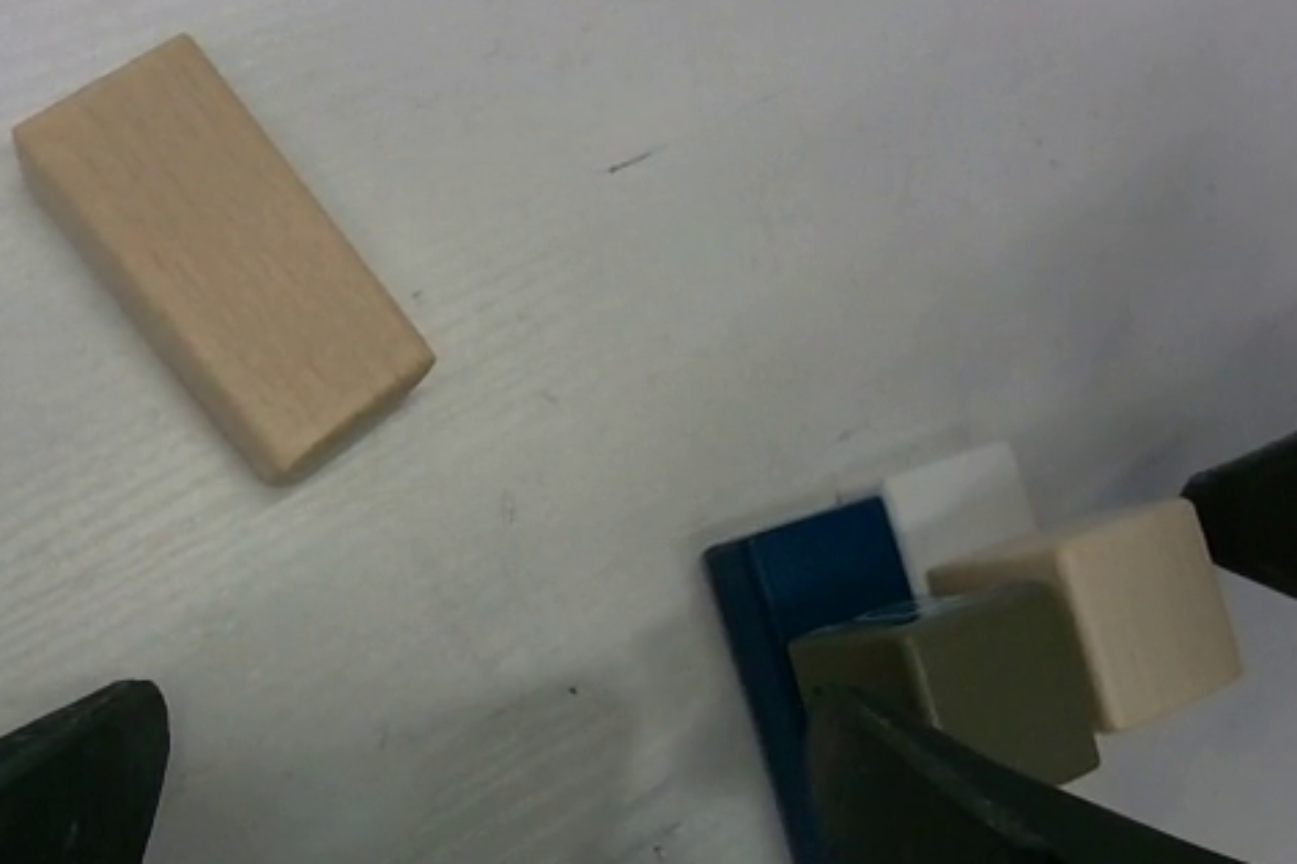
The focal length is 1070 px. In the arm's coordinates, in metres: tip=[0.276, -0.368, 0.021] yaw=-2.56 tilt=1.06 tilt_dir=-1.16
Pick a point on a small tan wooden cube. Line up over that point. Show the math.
Small tan wooden cube: at (1133, 574)
Where the gripper would land: (430, 765)
Offset right in the image ~ 0.102 m
Offset up in the image ~ 0.030 m
Image right, in the arm's axes = (cos(yaw), sin(yaw)) = (cos(-2.56), sin(-2.56)) = (-0.836, -0.549)
Image up, in the arm's axes = (-sin(yaw), cos(yaw)) = (0.549, -0.836)
Move = offset right * image right + offset up * image up = 0.102 * (-0.836, -0.549) + 0.030 * (0.549, -0.836) = (-0.069, -0.081) m
Goal = tip + move = (0.276, -0.368) + (-0.069, -0.081) = (0.207, -0.449) m
Length of the move = sqrt((-0.069)**2 + (-0.081)**2) = 0.106 m
Lined up before moving (within 0.02 m)? 0.106 >= 0.02, so no
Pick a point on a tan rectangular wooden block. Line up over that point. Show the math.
Tan rectangular wooden block: at (152, 165)
Where the gripper would land: (430, 765)
Offset right in the image ~ -0.049 m
Offset up in the image ~ 0.081 m
Image right, in the arm's axes = (cos(yaw), sin(yaw)) = (cos(-2.56), sin(-2.56)) = (-0.836, -0.549)
Image up, in the arm's axes = (-sin(yaw), cos(yaw)) = (0.549, -0.836)
Move = offset right * image right + offset up * image up = -0.049 * (-0.836, -0.549) + 0.081 * (0.549, -0.836) = (0.085, -0.041) m
Goal = tip + move = (0.276, -0.368) + (0.085, -0.041) = (0.361, -0.409) m
Length of the move = sqrt(0.085**2 + (-0.041)**2) = 0.094 m
Lined up before moving (within 0.02 m)? 0.094 >= 0.02, so no
